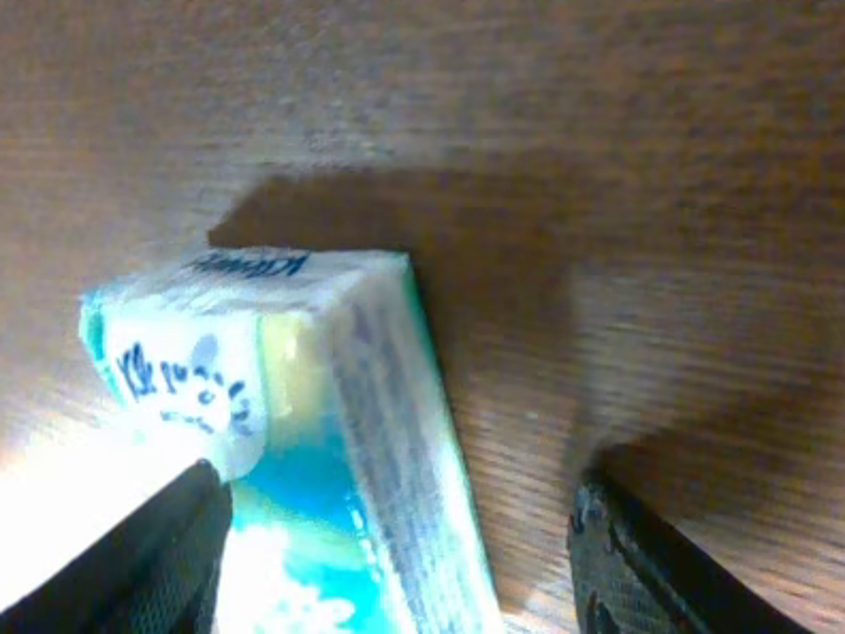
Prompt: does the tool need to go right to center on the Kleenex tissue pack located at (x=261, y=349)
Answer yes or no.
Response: no

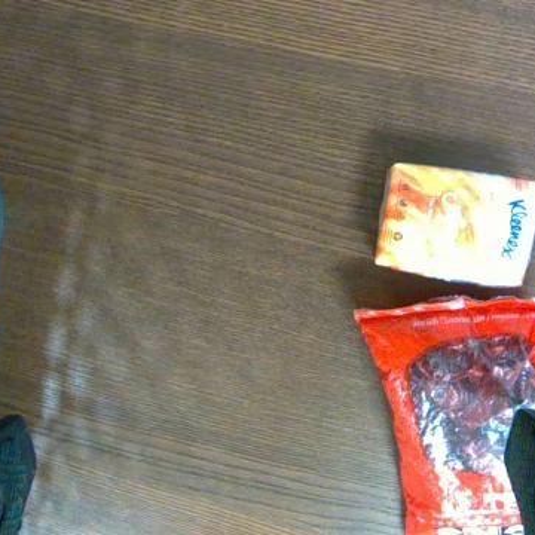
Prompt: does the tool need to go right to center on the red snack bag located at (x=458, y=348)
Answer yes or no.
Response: yes

